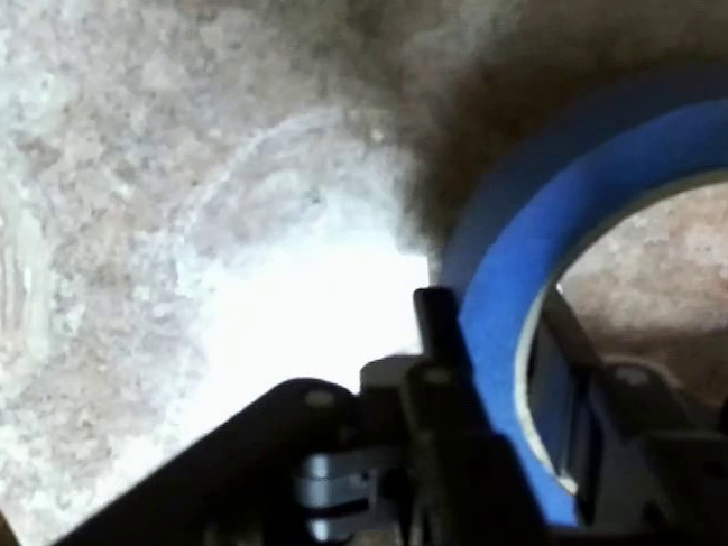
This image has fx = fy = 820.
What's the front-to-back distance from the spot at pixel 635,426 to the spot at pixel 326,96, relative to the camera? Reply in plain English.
by 6.6 cm
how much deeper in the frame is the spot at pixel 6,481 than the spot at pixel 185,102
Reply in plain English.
Around 5.1 cm deeper.
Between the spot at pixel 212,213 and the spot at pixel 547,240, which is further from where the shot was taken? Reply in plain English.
Looks like the spot at pixel 212,213.
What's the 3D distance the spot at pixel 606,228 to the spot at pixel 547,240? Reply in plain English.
It comes to 1.1 cm.
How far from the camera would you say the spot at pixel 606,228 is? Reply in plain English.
The spot at pixel 606,228 sits about 15.3 cm away.
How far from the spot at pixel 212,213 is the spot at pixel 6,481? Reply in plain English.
Close to 10.5 cm.
